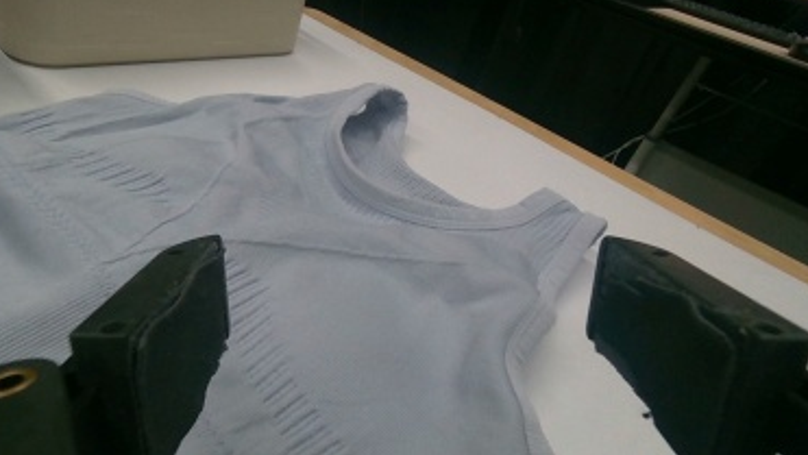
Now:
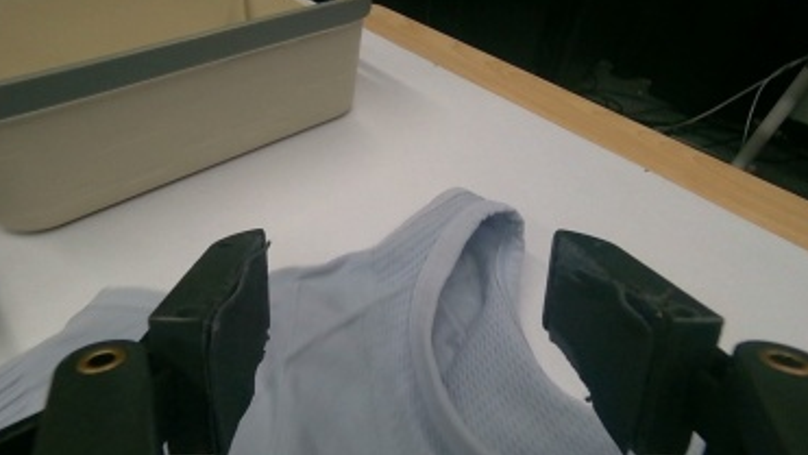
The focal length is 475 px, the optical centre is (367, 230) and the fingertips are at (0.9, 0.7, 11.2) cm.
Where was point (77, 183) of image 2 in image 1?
[88, 33]
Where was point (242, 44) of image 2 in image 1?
out of view
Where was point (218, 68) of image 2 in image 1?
out of view
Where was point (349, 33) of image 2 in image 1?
out of view
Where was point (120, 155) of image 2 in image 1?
[124, 21]
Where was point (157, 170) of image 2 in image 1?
[146, 46]
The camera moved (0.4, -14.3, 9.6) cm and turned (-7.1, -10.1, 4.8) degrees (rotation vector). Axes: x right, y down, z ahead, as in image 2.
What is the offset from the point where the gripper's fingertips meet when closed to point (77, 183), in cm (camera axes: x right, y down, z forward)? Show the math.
In image 1: (88, 33)
Lens distortion: small
Without the rotation = (88, 33) rotated by (7.1, 10.1, -4.8) degrees = (162, 1)
Disparity in y = 1 - 183 = -182 px
Pixels from centre = 1 - 230 = -229 px
Depth = (focal length · move down - pixels from centre · move ahead) / disparity = (475 · (-14.3) - (-229) · 9.6) / (-182) = (-6792.5 - (-2198.4)) / (-182) = -4594.1 / (-182) = 25.2 cm
Right of the camera = (x - centre x) · depth / focal length = (77 - 367) · 25.2 / 475 = -15.4 cm
Down from the camera = (y - centre y) · depth / focal length = (183 - 230) · 25.2 / 475 = -2.5 cm
Offset = (right, down, depth) - fingertips = (-15.4, -2.5, 25.2) - (0.9, 0.7, 11.2) = (-16.3, -3.2, 14.0) cm
If I closed now, would that point be between the fingertips? no
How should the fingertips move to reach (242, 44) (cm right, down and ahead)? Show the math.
In image 1: out of view, so can't triangulate
Depth ≈ 25.9 cm
Right of the camera = (x - centre x) · depth / focal length = (242 - 367) · 25.9 / 475 = -6.8 cm
Down from the camera = (y - centre y) · depth / focal length = (44 - 230) · 25.9 / 475 = -10.1 cm
Offset = (right, down, depth) - fingertips = (-6.8, -10.1, 25.9) - (0.9, 0.7, 11.2) = (-7.7, -10.8, 14.7) cm
If I closed now, would that point be between the fingertips? no
